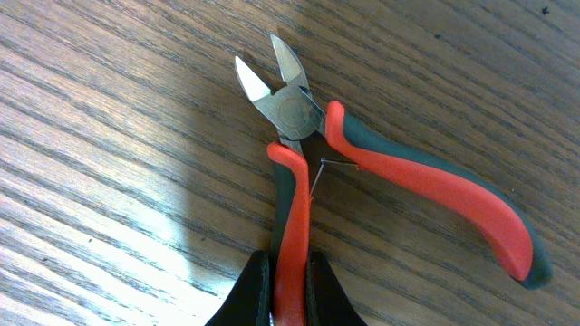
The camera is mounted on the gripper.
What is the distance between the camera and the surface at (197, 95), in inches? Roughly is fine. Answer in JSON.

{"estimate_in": 4}

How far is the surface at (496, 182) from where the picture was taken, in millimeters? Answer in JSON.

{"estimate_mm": 97}

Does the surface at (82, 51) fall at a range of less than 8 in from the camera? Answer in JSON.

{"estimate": true}

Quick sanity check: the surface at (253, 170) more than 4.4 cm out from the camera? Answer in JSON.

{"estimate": true}

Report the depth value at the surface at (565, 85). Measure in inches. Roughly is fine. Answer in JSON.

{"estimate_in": 4}

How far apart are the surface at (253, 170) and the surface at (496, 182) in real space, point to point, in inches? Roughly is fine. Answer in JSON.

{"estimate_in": 3}

